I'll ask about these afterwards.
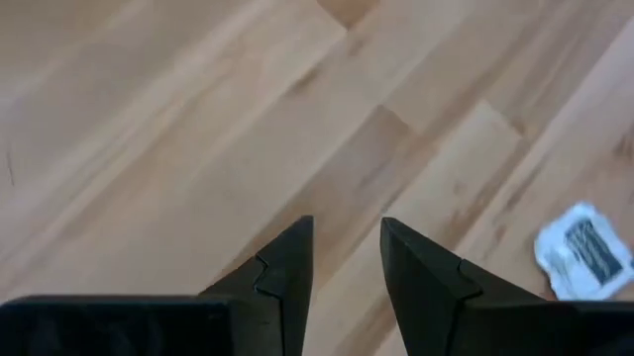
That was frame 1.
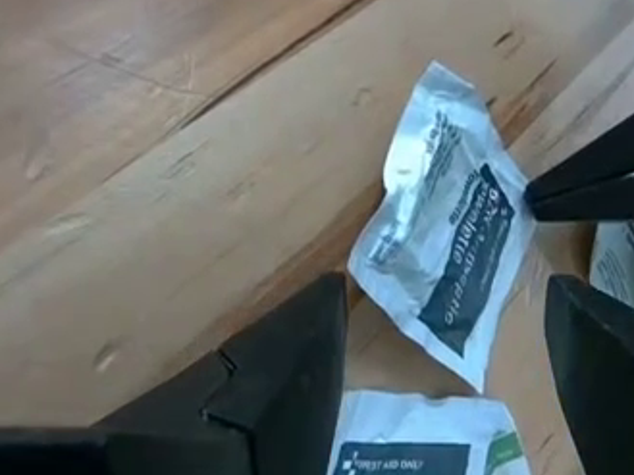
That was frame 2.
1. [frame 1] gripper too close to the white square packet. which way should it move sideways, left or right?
left
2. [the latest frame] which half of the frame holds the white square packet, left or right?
right
